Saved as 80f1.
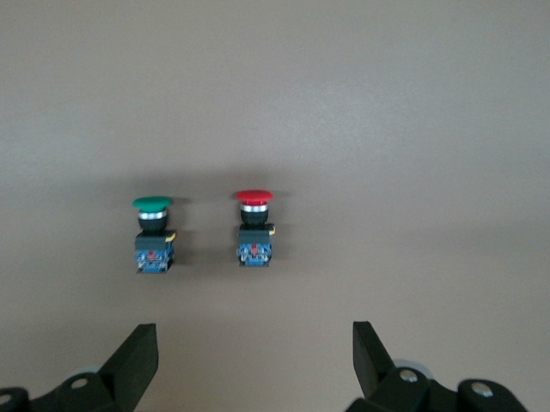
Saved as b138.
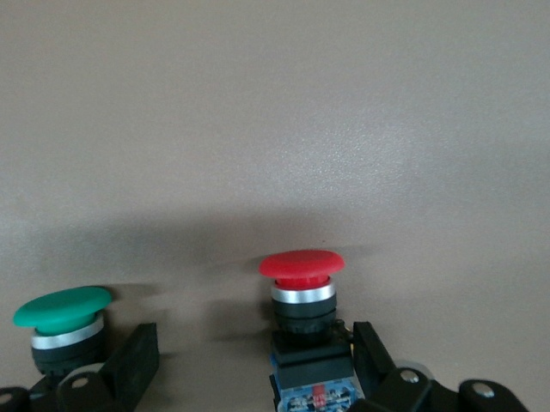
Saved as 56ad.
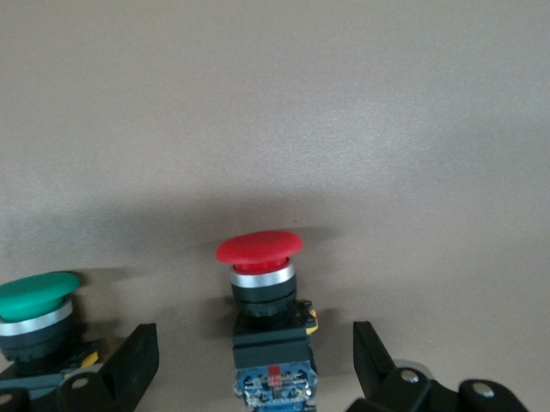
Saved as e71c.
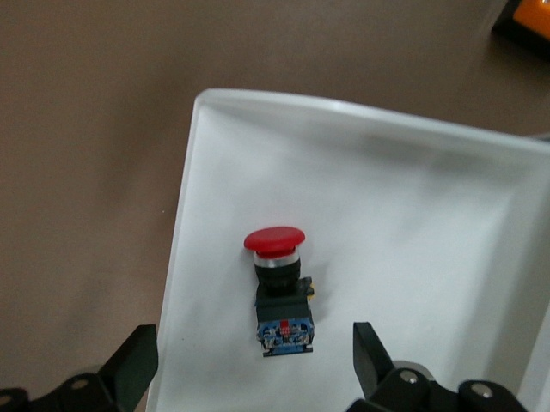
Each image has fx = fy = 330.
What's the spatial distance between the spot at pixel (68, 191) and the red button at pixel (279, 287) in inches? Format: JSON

{"result_in": 10.7}

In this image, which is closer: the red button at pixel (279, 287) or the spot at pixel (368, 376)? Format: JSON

{"result": "spot at pixel (368, 376)"}

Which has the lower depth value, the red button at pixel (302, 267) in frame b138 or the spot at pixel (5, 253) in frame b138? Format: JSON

{"result": "red button at pixel (302, 267) in frame b138"}

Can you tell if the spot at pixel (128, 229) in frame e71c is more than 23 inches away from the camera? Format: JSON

{"result": false}

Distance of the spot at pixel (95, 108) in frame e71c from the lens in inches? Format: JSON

{"result_in": 14.2}

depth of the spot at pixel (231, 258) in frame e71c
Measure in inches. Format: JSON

{"result_in": 11.5}

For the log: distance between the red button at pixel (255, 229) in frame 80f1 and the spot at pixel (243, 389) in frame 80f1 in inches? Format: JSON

{"result_in": 8.4}

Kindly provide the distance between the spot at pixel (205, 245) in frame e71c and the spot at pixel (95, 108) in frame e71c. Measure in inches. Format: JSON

{"result_in": 8.3}

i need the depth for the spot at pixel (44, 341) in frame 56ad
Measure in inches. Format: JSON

{"result_in": 6.0}

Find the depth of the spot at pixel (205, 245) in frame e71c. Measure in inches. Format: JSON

{"result_in": 11.0}

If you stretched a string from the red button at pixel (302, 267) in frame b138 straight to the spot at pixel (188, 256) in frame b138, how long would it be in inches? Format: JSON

{"result_in": 2.4}

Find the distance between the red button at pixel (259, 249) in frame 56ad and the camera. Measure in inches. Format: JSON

{"result_in": 6.0}

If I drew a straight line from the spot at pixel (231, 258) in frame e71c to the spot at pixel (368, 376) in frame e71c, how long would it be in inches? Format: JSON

{"result_in": 7.2}

